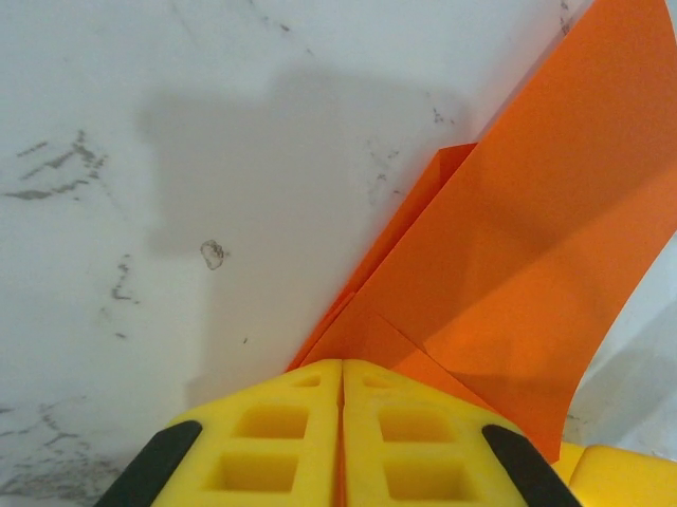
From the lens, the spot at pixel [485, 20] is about four inches away.
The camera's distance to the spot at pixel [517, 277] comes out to four inches.
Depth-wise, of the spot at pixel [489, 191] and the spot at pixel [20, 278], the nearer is the spot at pixel [20, 278].
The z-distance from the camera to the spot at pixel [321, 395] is three inches.
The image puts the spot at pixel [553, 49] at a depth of four inches.
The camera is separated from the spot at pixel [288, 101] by three inches.
